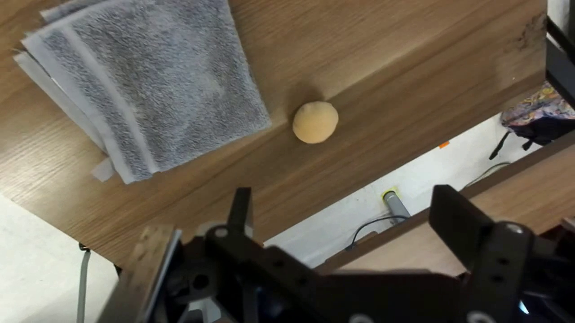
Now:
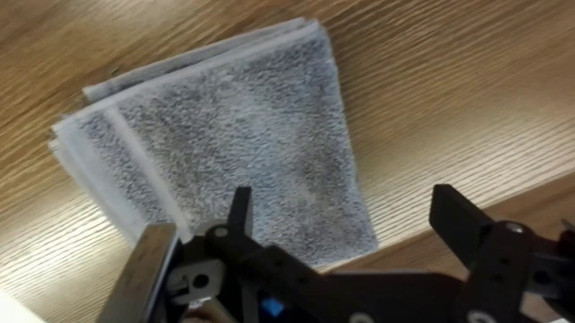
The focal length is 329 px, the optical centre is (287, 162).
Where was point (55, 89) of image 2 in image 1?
[15, 13]
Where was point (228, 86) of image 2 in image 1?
[153, 8]
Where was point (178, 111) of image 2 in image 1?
[118, 27]
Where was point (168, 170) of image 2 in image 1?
[115, 74]
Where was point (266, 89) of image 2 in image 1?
[179, 10]
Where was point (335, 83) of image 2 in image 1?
[226, 5]
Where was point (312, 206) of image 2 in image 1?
[223, 96]
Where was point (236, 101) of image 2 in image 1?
[159, 18]
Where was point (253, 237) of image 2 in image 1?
[184, 120]
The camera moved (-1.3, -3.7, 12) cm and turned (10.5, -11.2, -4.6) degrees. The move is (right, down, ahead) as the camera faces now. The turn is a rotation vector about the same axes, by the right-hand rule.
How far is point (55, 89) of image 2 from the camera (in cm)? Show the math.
In image 1: (15, 13)
Lens distortion: small
Without the rotation = (15, 13) rotated by (-10.5, 11.2, 4.6) degrees = (129, 79)
Parallax in x = 129 - 55 = 74 px
Pixels from centre = 129 - 287 = -158 px
Depth = (focal length * move right - pixels from centre * move ahead) / parallax = (329 * (-1.3) - (-158) * 12) / 74 = (-427.7 - (-1896)) / 74 = 1468.3 / 74 = 19.8 cm
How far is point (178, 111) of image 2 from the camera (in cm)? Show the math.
In image 1: (118, 27)
Lens distortion: small
Without the rotation = (118, 27) rotated by (-10.5, 11.2, 4.6) degrees = (207, 91)
Parallax in x = 207 - 178 = 29 px
Pixels from centre = 207 - 287 = -80 px
Depth = (focal length * move right - pixels from centre * move ahead) / parallax = (329 * (-1.3) - (-80) * 12) / 29 = (-427.7 - (-960)) / 29 = 532.3 / 29 = 18.4 cm
